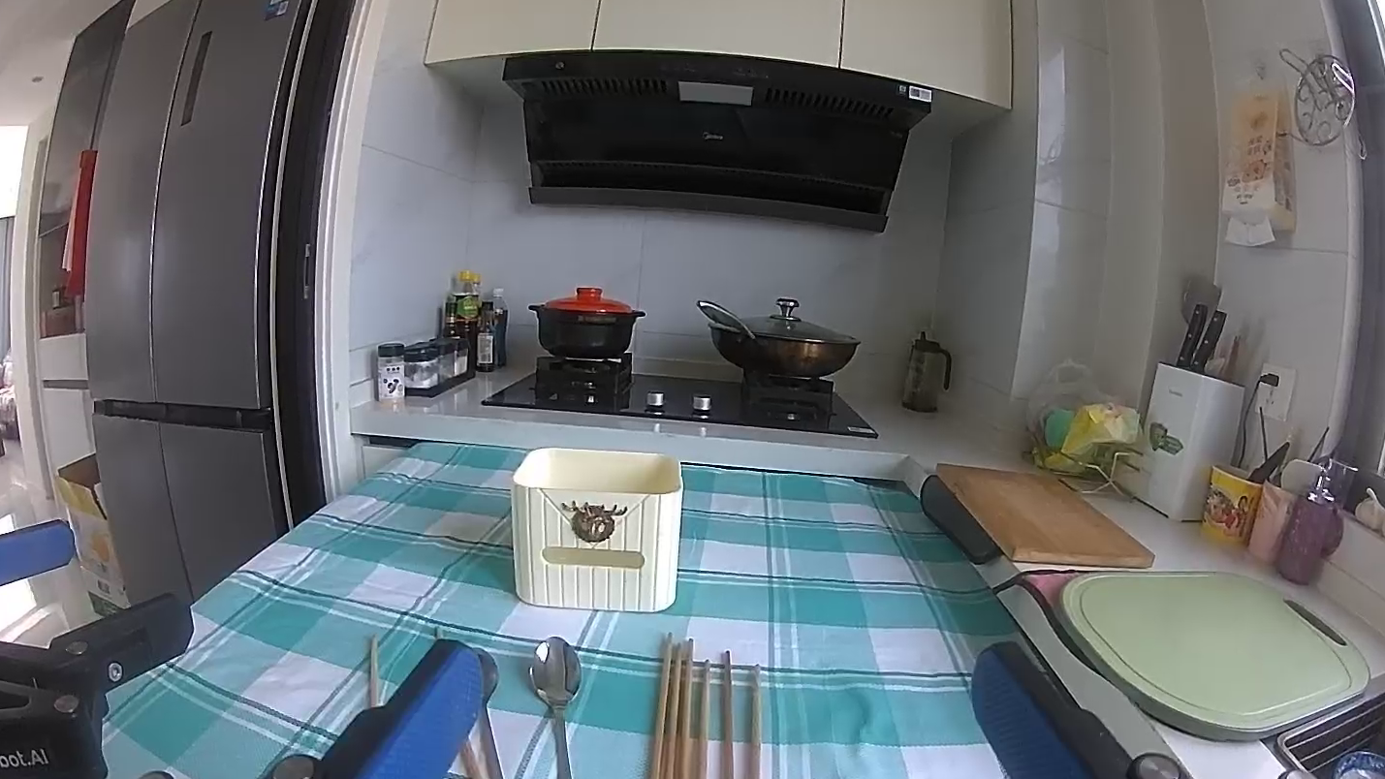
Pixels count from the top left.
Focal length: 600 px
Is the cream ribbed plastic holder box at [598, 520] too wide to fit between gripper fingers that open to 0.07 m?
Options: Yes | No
Yes
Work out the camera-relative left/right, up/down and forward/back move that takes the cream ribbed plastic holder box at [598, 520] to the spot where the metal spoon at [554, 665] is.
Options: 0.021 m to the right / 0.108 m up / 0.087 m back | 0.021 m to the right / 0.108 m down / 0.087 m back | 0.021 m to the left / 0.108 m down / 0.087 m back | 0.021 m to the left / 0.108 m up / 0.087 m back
0.021 m to the left / 0.108 m down / 0.087 m back
